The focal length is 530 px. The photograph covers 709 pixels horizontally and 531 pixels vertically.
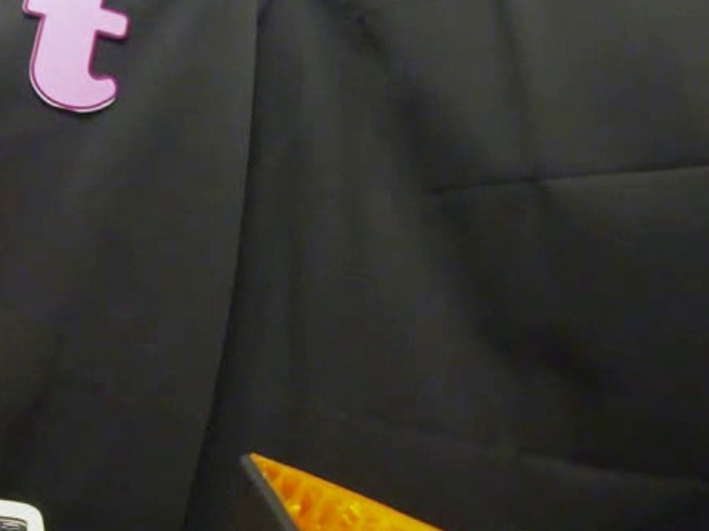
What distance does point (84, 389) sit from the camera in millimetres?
684

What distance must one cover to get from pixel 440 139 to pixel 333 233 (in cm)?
24.3

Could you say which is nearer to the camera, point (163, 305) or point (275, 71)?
point (163, 305)

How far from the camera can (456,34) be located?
2.318 feet

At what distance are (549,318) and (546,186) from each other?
0.17 metres

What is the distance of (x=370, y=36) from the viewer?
826 mm

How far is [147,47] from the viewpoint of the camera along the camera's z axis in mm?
776

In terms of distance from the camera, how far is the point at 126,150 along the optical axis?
0.73 m

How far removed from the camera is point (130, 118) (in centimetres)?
74.2

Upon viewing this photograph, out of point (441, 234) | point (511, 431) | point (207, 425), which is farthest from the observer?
point (207, 425)

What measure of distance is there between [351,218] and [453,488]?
467 millimetres

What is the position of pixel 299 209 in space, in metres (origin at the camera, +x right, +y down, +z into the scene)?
(-0.093, -0.109, 0.884)

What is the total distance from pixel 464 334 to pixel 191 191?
50.4 centimetres

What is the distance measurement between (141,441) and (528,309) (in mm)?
632

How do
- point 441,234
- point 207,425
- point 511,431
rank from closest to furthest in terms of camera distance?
point 511,431
point 441,234
point 207,425

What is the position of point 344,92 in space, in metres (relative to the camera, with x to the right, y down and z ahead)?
(0.002, -0.332, 0.861)

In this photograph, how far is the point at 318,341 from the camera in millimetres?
797

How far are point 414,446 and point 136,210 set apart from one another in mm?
572

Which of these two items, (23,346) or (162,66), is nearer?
(23,346)

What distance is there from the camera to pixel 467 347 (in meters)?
0.64

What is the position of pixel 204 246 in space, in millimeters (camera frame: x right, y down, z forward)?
(-250, -37, 832)

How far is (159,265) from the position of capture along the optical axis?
30.43 inches

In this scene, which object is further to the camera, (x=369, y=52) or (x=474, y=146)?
(x=369, y=52)
